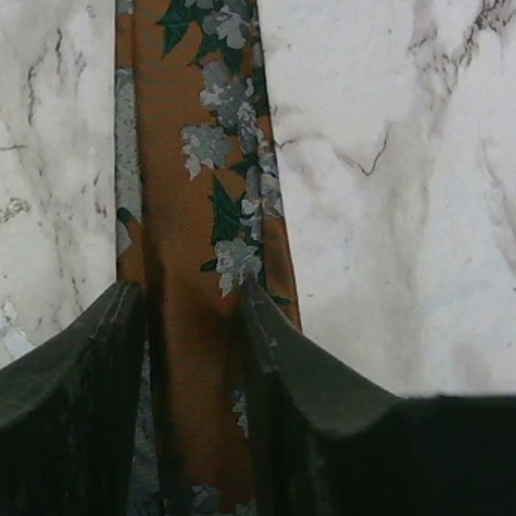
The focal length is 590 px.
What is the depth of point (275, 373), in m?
0.086
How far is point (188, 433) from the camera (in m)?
0.141
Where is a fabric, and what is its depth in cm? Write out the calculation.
Pixel: (200, 225)
Opposite edges: (118, 218), (282, 214)
Span in pixels = sqrt((282 - 118)^2 + (218 - 214)^2) = 164 px
Real span: about 4.4 cm
Distance from the camera = focal length * real span / span in pixels = 590 * 4.4 / 164 = 15.8 cm
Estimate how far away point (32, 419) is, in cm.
6.5
